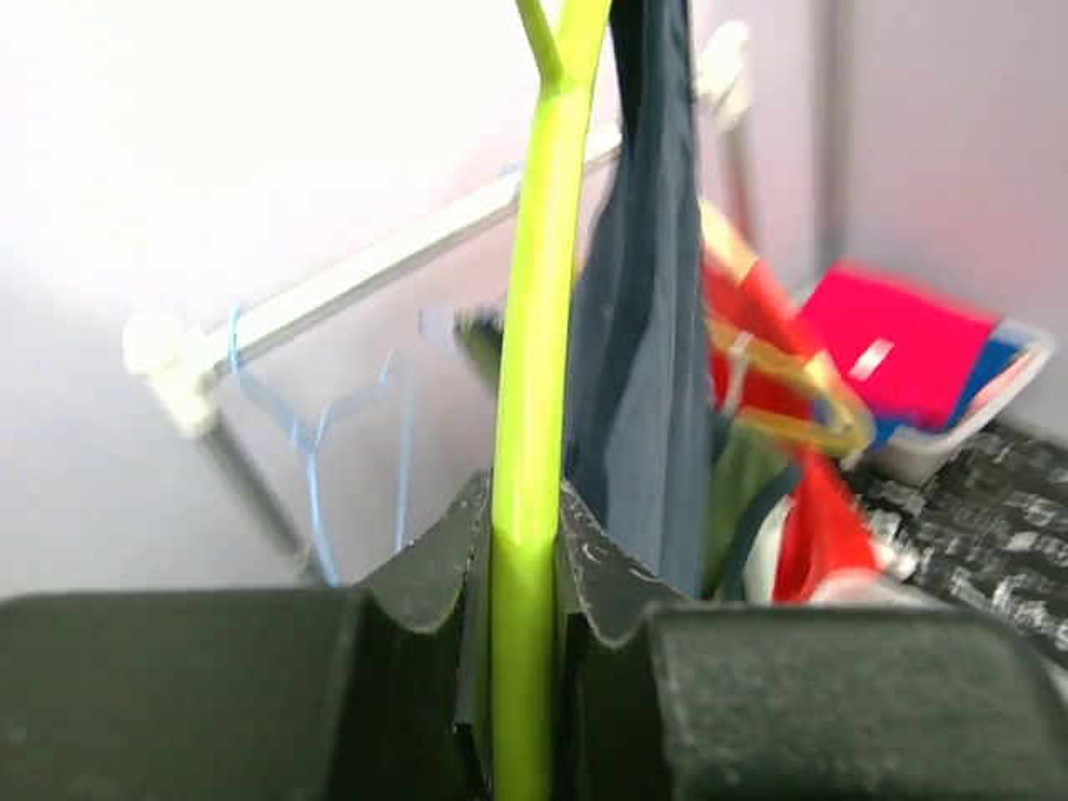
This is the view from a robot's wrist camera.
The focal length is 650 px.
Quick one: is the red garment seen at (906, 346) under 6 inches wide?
no
